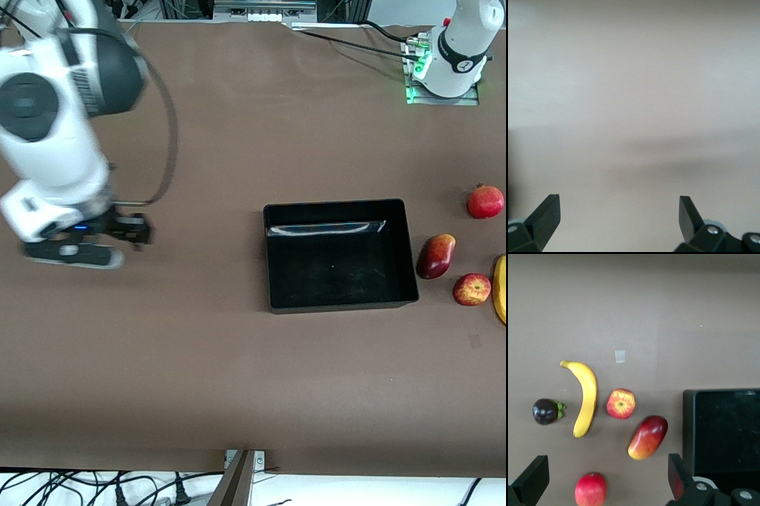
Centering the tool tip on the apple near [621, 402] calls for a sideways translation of 0.3 in to the right.
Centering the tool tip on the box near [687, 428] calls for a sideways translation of 6.4 in to the right.
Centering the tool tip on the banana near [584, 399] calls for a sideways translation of 3.1 in to the left.
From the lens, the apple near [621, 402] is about 17.8 in away.
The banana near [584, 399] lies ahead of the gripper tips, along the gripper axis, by 12.3 in.
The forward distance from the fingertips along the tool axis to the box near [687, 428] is 11.9 in.
